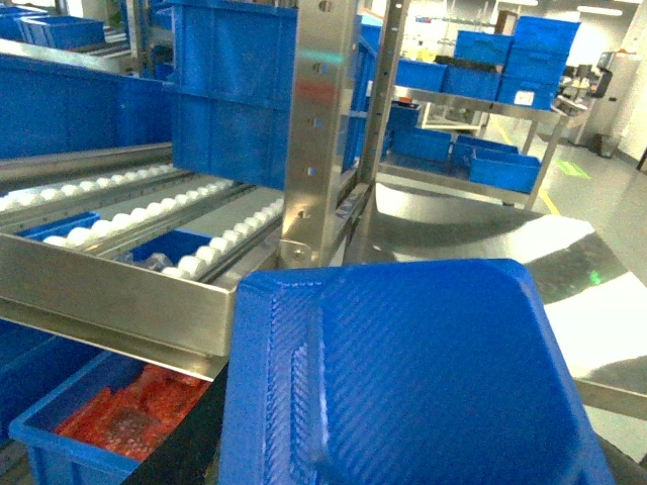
depth at the steel rack at (318,132): 15.9 inches
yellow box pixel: Not in the image
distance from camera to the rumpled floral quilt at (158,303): Can't see any rumpled floral quilt
camera-to-point at (270,158) distance: 31.8 inches
